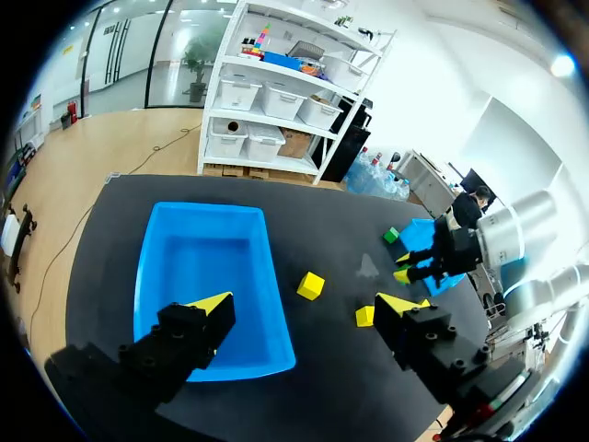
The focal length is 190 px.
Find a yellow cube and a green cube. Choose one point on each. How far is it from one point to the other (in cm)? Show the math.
Yellow cube: pixel (311, 284), depth ~ 29.0 cm
Green cube: pixel (391, 235), depth ~ 48.9 cm
Offset in the image plane ~ 23.6 cm
Depth offset = 48.9 - 29.0 = 19.9 cm
Straight-line distance = sqrt(offset in the image plane**2 + depth offset**2) = sqrt(23.6**2 + 19.9**2) = 30.9 cm
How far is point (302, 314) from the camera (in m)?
0.28
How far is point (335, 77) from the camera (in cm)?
111.5
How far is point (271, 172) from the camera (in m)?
1.76
